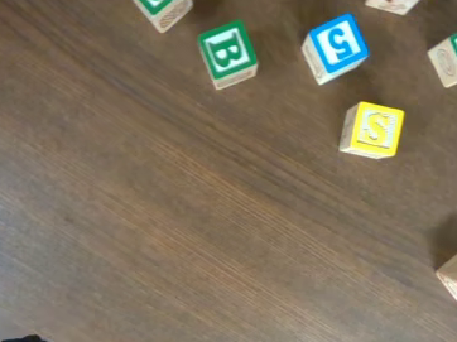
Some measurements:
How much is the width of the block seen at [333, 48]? Roughly 4.0 centimetres.
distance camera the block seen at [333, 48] Roughly 26.0 centimetres.
